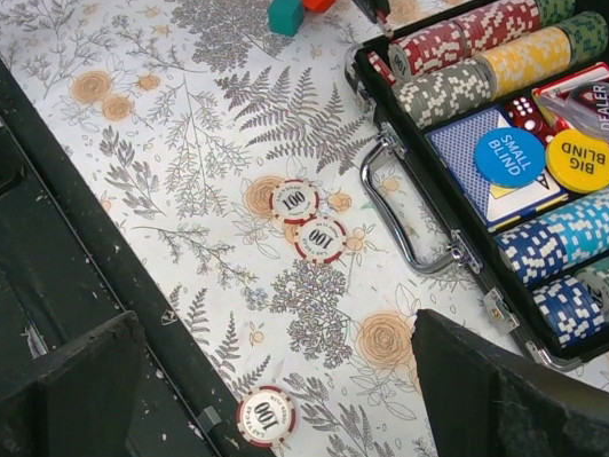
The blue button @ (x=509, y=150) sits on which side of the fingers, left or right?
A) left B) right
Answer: B) right
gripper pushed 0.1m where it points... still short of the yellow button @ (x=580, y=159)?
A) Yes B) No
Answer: A) Yes
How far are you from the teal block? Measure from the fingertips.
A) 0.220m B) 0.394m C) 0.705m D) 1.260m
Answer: B) 0.394m
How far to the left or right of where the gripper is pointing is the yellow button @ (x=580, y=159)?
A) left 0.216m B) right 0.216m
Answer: B) right 0.216m
